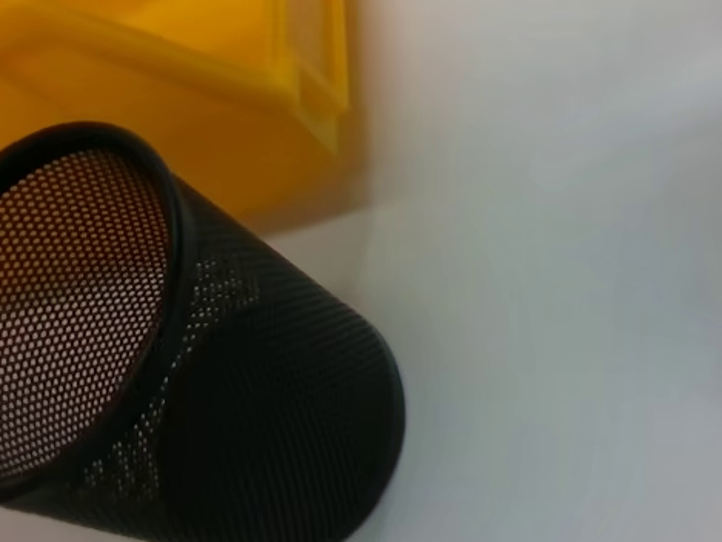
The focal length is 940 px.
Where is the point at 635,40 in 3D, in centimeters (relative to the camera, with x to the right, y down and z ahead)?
(7.8, -6.6, 27.2)

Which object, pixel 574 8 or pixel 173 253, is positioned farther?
pixel 574 8

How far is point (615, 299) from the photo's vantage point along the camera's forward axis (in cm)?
24.2

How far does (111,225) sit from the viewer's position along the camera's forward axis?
221 millimetres

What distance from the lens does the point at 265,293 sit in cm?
20.5

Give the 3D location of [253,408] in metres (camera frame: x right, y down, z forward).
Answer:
(-0.023, 0.030, 0.201)

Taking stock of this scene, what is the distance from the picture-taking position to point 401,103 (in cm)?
30.6

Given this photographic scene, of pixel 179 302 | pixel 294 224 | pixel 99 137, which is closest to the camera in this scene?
pixel 179 302

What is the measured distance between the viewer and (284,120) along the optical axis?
25.0cm

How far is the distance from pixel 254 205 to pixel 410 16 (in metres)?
0.09

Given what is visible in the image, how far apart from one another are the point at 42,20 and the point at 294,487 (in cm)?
12.2

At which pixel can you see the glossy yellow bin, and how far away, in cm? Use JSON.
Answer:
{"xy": [100, 34], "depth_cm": 21.9}

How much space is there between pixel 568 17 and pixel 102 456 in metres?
0.19

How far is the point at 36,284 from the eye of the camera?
224 millimetres

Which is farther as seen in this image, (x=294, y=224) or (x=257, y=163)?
(x=294, y=224)

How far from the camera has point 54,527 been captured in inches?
11.87

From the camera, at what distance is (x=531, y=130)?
27.7 cm

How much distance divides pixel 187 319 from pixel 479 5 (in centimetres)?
17.7
